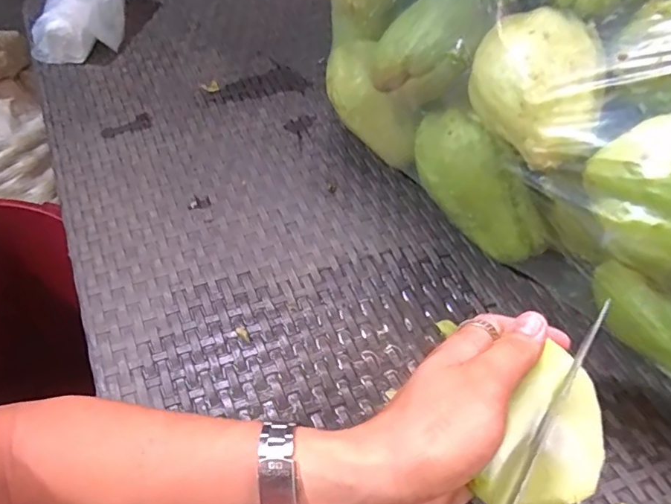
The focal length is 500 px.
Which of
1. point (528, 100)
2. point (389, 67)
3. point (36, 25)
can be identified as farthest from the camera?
point (36, 25)

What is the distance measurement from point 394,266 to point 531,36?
0.192 metres

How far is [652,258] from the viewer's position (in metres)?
0.328

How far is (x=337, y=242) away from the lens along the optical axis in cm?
46.5

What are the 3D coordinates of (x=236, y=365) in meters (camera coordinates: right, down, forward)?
(-0.079, 0.091, 0.379)

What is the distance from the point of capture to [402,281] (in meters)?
0.454

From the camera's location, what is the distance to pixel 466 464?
0.232 metres

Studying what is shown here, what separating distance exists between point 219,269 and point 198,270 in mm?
19

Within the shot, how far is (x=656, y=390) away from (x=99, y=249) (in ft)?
1.529

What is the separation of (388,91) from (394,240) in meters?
0.127

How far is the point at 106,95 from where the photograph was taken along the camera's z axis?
0.546m

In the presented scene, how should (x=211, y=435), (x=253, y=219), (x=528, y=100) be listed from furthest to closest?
(x=253, y=219) > (x=528, y=100) > (x=211, y=435)

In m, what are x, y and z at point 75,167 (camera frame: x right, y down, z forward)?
(-0.265, -0.086, 0.477)

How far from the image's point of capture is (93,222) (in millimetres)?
438

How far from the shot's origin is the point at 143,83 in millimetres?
562

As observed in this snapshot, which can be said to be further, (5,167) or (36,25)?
(5,167)

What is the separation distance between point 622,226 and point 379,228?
0.650 ft

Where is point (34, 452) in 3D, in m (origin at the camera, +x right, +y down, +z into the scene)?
(-0.174, 0.116, 0.250)

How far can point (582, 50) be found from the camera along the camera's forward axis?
0.348 metres

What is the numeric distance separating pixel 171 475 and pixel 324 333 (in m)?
0.191

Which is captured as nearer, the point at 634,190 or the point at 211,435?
the point at 211,435

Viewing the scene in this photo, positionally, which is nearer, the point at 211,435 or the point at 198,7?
the point at 211,435

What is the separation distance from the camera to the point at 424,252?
1.555 feet
